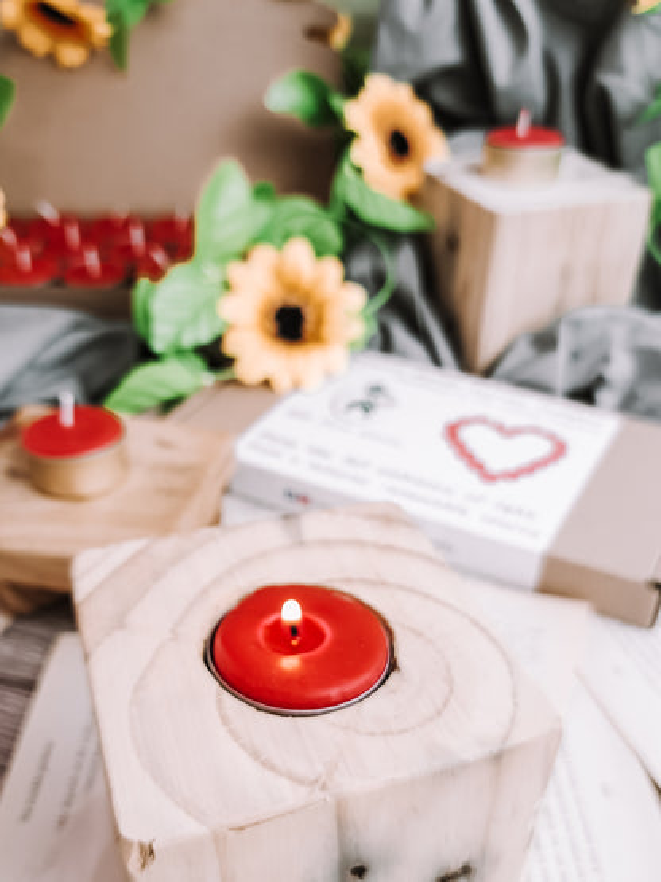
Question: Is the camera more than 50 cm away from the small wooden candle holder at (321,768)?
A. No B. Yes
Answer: A. No

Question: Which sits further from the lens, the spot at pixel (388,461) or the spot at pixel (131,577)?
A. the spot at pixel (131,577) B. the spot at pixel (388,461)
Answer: B. the spot at pixel (388,461)

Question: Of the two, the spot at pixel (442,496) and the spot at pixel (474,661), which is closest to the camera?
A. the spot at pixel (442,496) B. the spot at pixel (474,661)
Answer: B. the spot at pixel (474,661)

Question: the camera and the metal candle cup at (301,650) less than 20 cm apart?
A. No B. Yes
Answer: A. No

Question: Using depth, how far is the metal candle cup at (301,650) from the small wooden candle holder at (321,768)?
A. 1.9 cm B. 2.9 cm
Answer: B. 2.9 cm

